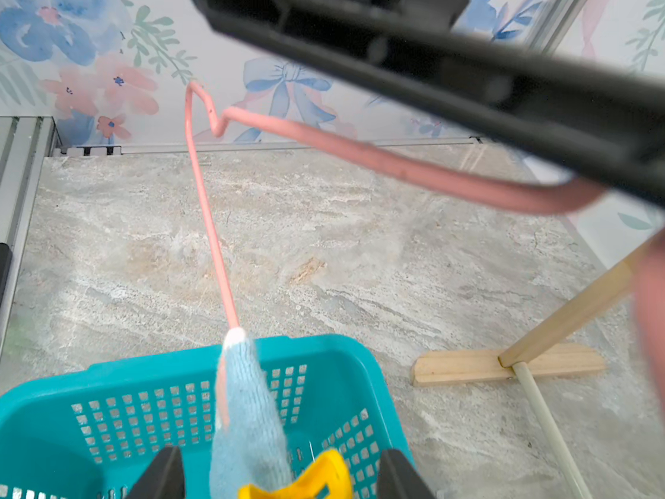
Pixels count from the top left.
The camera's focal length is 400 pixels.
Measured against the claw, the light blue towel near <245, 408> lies left.
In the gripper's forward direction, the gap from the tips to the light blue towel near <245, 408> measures 4 centimetres.
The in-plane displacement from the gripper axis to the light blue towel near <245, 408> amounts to 2 centimetres left and 2 centimetres down.
